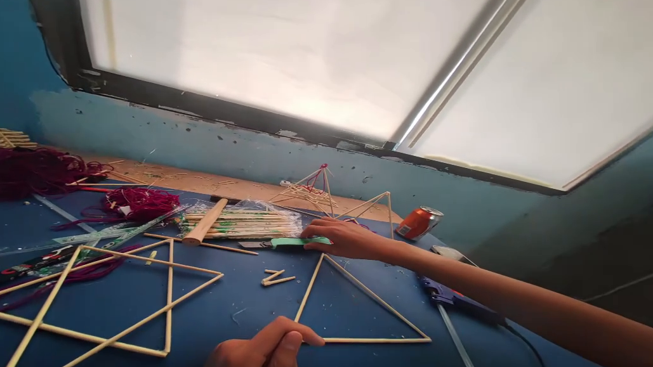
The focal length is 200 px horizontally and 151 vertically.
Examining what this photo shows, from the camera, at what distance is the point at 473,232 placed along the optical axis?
1.30 metres

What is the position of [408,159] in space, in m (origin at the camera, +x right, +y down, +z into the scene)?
(0.294, -0.116, 0.872)

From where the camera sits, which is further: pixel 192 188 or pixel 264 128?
pixel 264 128

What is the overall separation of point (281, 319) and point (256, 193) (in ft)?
1.51

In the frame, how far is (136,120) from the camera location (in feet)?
1.66

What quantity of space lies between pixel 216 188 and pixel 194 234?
1.062ft

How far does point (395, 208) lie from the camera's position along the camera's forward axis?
995 mm

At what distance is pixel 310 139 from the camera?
702 mm

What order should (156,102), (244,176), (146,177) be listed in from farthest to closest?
(244,176) > (156,102) > (146,177)

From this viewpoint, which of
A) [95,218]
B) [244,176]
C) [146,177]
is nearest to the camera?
[95,218]

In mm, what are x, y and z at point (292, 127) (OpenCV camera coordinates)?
(-113, -236, 664)

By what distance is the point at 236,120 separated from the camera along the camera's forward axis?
59.7cm

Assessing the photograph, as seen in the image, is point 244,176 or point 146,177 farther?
point 244,176

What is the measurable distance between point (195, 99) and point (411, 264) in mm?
714

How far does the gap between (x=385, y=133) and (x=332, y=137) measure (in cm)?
18.1

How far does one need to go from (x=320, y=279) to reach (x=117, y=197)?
418 millimetres

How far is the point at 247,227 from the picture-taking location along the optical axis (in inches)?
14.06

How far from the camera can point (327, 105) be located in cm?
66.5

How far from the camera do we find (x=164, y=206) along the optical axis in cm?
29.5

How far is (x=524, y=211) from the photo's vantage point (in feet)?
4.22

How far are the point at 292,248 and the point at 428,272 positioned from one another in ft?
0.67

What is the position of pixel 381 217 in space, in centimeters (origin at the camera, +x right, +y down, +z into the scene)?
(17.5, 15.0, 71.2)
